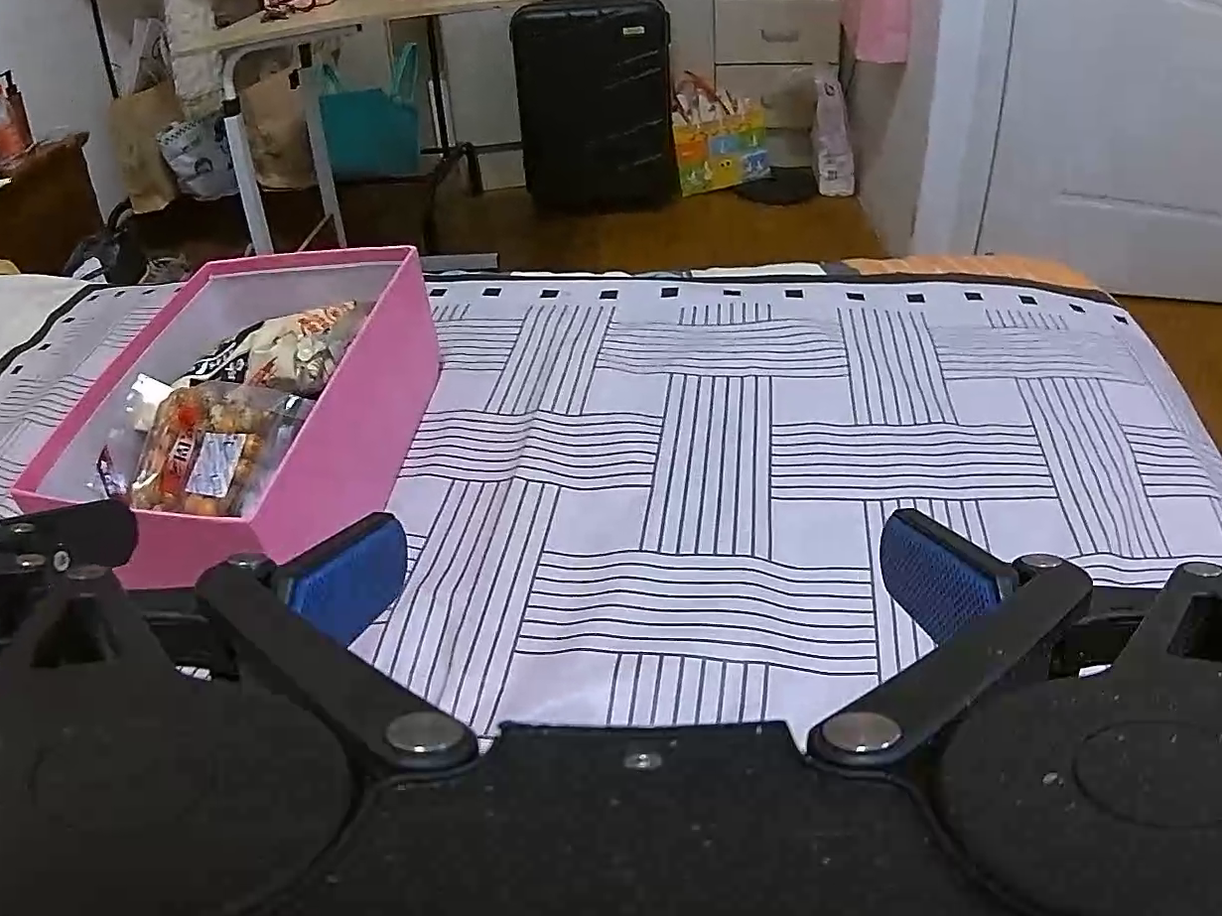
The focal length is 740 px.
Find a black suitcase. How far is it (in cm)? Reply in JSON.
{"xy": [589, 50], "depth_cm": 151.5}
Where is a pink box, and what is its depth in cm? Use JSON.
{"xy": [335, 475], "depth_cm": 38.8}
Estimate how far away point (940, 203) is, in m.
1.35
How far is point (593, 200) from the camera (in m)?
1.74
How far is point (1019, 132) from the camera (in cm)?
124.1
